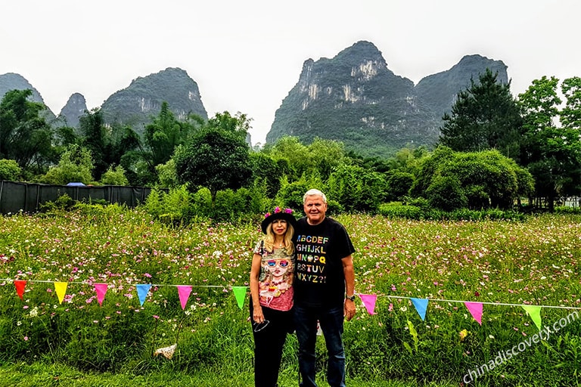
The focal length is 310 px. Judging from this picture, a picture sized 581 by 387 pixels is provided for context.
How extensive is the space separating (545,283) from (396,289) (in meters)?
1.94

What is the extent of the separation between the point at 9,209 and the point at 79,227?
5.82 meters

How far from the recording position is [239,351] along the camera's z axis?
3113 mm

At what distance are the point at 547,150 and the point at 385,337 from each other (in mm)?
26763

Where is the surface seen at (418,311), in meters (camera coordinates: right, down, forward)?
(1.14, 1.05, 2.79)

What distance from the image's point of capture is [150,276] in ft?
14.5

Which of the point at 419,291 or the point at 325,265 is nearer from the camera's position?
the point at 325,265

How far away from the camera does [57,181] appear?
2233cm

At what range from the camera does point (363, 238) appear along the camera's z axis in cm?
698

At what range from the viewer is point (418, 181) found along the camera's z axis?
64.3ft

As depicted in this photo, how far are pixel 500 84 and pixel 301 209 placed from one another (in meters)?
29.1

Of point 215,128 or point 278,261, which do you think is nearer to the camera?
point 278,261

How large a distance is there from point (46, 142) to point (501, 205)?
40654 mm

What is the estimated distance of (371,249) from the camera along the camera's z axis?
20.0 feet

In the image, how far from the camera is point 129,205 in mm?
17266

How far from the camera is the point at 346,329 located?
3.30 metres

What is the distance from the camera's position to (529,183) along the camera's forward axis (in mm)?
17828

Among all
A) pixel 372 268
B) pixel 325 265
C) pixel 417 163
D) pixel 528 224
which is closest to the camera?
pixel 325 265

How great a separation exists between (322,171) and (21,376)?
24515 millimetres

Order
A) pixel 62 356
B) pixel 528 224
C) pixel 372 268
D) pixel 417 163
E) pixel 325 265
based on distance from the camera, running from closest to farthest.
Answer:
1. pixel 325 265
2. pixel 62 356
3. pixel 372 268
4. pixel 528 224
5. pixel 417 163

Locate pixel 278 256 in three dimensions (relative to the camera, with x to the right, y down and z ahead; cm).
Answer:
(-9, 46, 231)

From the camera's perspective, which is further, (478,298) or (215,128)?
(215,128)

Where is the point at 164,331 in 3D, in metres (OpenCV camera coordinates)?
(-1.36, 1.49, 3.39)
